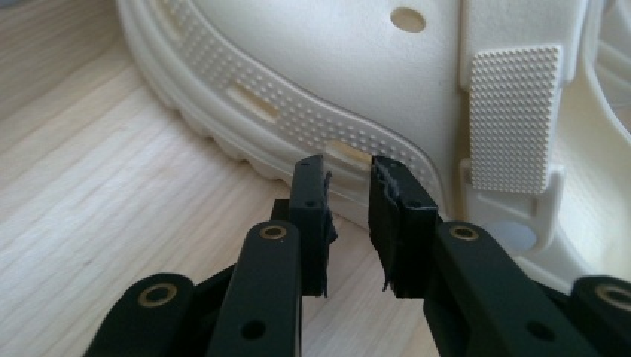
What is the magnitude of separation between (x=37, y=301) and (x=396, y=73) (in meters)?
0.136

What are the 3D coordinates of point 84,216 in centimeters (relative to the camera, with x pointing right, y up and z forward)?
(-8.0, -1.3, 11.1)

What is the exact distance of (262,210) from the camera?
5.16 inches

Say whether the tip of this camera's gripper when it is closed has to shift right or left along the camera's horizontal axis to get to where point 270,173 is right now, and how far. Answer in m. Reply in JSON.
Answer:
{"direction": "left", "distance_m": 0.028}

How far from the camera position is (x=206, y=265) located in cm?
11.9

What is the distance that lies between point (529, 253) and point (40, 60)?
18.3 centimetres

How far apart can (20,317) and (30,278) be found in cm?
1.1

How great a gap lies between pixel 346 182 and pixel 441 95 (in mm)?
42

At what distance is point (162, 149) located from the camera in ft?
0.406

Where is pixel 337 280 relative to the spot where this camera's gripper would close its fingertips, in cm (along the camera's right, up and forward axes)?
(-0.1, -3.6, 2.2)

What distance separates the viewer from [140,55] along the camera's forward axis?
0.121m

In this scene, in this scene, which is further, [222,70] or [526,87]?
[222,70]

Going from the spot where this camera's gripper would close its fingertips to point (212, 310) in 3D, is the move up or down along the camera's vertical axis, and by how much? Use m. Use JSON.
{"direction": "down", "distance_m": 0.021}

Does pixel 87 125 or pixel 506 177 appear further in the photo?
pixel 87 125

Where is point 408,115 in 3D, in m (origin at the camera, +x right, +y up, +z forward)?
(0.029, 0.019, 0.099)

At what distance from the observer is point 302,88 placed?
94 millimetres

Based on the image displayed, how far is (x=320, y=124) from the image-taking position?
0.098 m

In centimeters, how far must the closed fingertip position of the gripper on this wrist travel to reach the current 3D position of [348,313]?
5.4

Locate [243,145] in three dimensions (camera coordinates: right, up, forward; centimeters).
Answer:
(-2.6, 1.2, 11.7)

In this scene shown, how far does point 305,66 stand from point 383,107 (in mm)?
29

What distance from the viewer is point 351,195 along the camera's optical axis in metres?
0.116

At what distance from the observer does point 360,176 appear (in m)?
0.105

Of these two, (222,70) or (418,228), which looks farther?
(222,70)

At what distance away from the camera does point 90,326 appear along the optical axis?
0.104 meters

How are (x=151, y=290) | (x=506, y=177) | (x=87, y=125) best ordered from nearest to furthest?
(x=151, y=290) → (x=506, y=177) → (x=87, y=125)

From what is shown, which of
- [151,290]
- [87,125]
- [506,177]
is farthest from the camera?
[87,125]

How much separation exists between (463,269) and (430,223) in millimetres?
17
